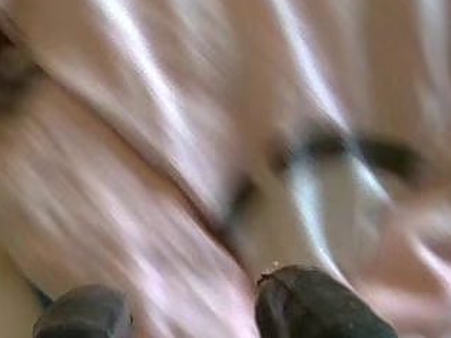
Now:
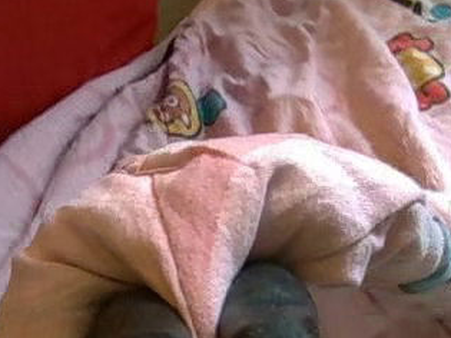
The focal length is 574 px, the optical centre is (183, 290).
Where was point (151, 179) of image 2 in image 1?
moved
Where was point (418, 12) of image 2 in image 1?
out of view
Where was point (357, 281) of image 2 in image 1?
moved
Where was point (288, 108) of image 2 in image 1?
out of view
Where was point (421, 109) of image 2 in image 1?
out of view
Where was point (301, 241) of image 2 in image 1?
moved
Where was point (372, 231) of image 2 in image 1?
moved
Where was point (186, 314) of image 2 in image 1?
moved
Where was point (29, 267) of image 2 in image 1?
moved
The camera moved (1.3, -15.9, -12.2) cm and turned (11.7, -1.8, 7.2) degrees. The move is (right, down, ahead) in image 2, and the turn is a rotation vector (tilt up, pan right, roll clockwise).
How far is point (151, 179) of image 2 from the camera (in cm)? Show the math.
Match in image 1: it moved, so can't triangulate
Depth by eye ≈ 9.2 cm
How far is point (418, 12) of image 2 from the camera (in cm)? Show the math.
Match in image 1: out of view, so can't triangulate
Depth by eye ≈ 64.3 cm
